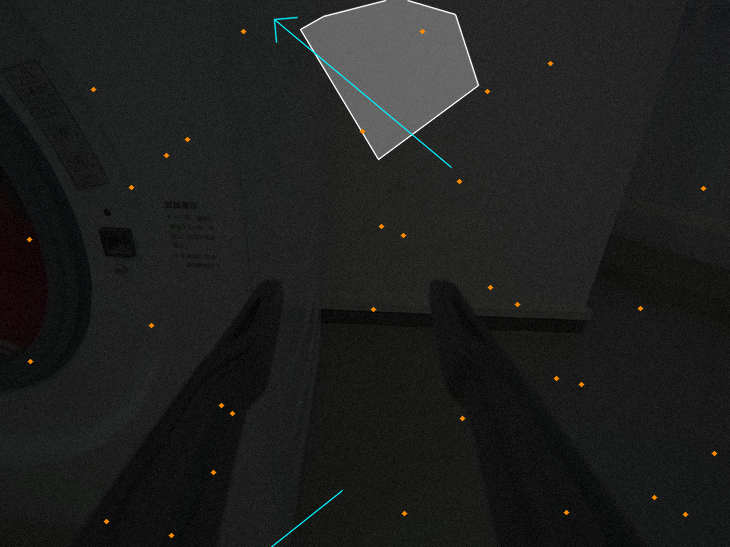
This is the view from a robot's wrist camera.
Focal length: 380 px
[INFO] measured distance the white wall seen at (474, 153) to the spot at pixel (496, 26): 24.5 cm
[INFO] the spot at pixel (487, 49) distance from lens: 74.9 cm
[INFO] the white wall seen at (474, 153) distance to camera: 83.8 cm
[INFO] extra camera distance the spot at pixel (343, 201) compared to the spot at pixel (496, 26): 17.0 cm
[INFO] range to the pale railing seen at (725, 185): 120.4 cm
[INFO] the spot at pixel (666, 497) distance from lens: 61.1 cm
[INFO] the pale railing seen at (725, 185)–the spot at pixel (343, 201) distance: 126.8 cm
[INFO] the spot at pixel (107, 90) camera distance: 20.2 cm
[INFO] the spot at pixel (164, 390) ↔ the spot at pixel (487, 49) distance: 82.2 cm
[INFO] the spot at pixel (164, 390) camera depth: 30.8 cm
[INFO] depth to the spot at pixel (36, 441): 36.9 cm
